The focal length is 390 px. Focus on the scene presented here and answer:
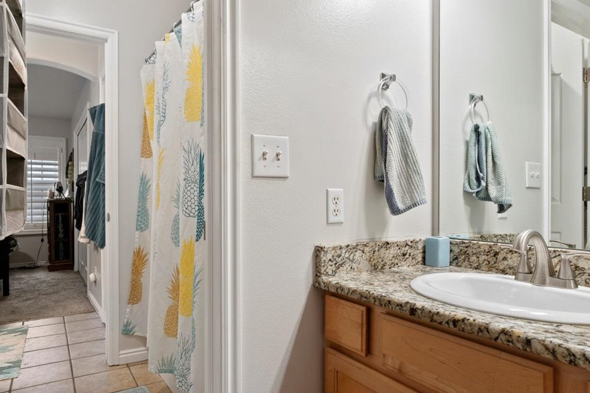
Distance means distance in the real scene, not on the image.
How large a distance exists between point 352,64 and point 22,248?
6.49 m

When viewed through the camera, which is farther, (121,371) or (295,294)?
(121,371)

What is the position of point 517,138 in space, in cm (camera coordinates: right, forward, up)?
(76, 139, 20)

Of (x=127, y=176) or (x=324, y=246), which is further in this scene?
(x=127, y=176)

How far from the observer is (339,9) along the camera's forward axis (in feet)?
4.33

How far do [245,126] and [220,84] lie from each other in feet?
0.45

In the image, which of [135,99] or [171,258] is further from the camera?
[135,99]

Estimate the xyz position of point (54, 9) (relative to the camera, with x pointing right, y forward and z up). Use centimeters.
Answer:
(-147, 233, 114)

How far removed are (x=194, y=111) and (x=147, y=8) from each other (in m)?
1.36

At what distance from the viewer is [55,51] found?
3.29 metres

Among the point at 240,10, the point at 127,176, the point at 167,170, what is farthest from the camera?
the point at 127,176

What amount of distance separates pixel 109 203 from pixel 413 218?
1.95m

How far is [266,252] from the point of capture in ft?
3.73

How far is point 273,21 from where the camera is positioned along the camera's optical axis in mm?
1182

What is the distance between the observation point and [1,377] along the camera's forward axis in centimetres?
216

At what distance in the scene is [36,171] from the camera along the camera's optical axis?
6.17 meters

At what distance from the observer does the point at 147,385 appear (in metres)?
2.15

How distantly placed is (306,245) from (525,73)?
96cm

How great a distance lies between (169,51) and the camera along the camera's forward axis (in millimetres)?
2052

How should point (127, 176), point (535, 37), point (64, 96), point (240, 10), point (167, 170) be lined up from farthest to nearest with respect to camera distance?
point (64, 96), point (127, 176), point (167, 170), point (535, 37), point (240, 10)

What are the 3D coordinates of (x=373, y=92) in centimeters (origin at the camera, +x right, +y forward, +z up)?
(27, 139, 36)

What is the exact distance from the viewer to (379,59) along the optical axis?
1411mm

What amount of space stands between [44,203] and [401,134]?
6.57m
